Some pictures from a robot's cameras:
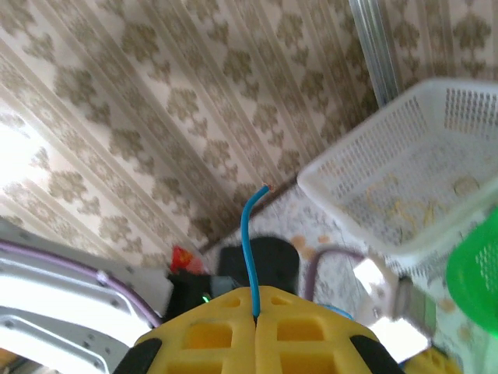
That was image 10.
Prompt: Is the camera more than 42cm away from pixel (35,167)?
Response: yes

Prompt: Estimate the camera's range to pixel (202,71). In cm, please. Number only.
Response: 61.6

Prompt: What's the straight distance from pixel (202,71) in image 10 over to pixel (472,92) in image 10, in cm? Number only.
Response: 49.8

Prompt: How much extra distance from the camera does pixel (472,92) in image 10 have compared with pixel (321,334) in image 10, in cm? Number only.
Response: 45.2

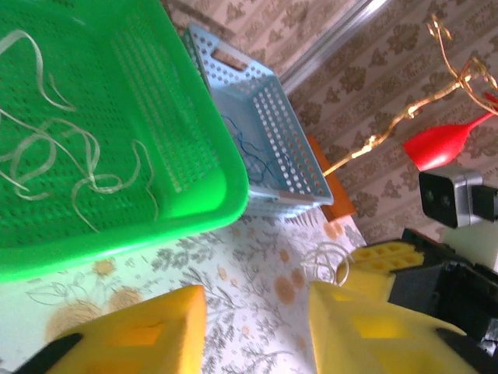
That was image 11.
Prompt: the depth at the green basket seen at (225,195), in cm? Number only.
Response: 29.9

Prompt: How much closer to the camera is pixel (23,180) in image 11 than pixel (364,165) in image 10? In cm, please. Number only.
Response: 35.4

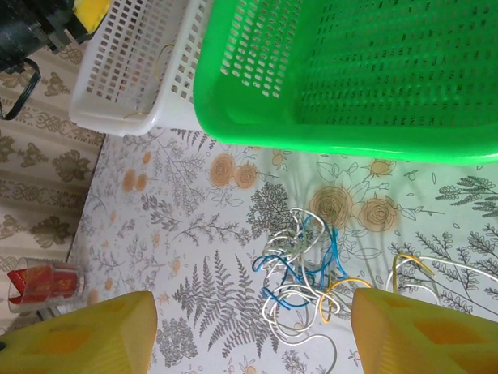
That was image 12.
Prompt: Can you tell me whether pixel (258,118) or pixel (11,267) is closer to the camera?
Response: pixel (258,118)

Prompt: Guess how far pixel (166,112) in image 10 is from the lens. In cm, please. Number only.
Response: 61.9

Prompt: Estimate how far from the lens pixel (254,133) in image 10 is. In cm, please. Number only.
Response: 71.4

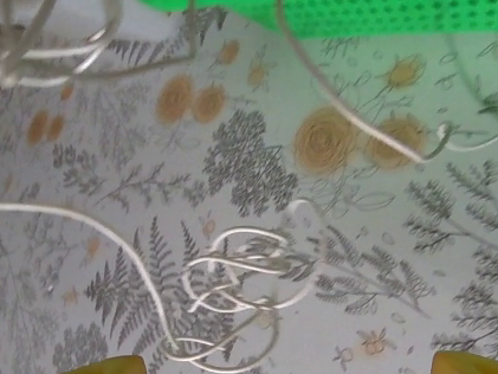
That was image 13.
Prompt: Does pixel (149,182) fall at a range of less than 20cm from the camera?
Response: no

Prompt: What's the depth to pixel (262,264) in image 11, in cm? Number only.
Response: 41.3

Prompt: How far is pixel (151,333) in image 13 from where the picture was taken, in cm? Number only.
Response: 29.9

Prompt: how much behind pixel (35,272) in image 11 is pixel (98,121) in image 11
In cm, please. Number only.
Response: 18.7

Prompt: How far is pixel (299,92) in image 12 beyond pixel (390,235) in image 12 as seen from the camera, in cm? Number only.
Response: 8.0

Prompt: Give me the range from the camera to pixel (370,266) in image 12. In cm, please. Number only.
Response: 23.9

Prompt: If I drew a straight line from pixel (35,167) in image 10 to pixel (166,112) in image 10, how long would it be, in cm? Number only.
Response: 26.4

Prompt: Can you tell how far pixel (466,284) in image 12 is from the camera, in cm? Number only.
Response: 19.8

